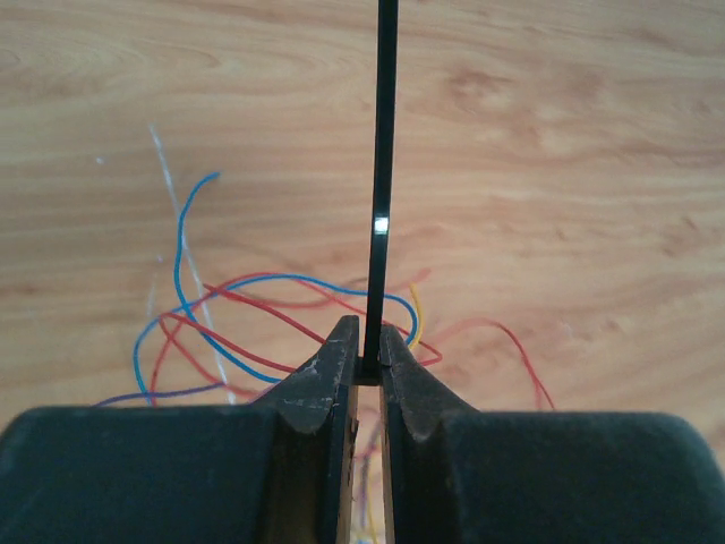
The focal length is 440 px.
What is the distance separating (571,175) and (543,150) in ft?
0.104

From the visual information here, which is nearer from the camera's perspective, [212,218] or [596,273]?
[212,218]

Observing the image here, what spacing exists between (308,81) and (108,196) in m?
0.126

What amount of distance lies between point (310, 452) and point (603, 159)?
38.0 centimetres

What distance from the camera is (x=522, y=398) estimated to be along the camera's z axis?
296 mm

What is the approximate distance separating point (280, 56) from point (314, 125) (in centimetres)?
4.3

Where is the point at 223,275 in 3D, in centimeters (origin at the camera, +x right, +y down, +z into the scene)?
(-7.5, 0.0, 22.6)

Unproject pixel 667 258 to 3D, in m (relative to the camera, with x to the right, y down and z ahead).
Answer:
(0.254, -0.014, 0.373)

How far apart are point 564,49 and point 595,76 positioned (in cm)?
3.7

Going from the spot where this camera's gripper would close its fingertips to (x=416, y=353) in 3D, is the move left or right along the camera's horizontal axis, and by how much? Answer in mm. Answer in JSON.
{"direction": "right", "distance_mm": 29}

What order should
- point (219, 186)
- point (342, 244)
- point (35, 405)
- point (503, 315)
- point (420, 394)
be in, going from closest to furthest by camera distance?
point (420, 394) → point (35, 405) → point (219, 186) → point (342, 244) → point (503, 315)

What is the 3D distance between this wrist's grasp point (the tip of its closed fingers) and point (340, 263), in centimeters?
10.8

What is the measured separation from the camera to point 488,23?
1.042 feet

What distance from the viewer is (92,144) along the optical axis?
0.208 m

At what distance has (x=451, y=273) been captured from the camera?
0.283 metres

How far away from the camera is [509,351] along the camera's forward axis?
29.5 centimetres

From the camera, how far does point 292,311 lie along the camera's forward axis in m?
0.239

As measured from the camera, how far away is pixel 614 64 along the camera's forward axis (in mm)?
370

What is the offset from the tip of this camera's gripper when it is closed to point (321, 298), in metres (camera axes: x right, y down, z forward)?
(-0.026, -0.006, 0.097)

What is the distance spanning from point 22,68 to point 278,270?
0.148 metres

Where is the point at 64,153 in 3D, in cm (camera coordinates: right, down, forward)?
(-14.2, -5.7, 20.3)

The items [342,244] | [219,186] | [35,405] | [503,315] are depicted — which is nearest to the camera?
[35,405]

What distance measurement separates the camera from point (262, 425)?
0.109ft

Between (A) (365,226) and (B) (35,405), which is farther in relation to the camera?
(A) (365,226)

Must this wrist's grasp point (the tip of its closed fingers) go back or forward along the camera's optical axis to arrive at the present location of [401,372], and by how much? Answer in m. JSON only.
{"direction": "back", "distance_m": 0.051}

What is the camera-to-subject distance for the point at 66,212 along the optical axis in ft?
0.659

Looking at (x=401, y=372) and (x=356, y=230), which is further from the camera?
(x=356, y=230)
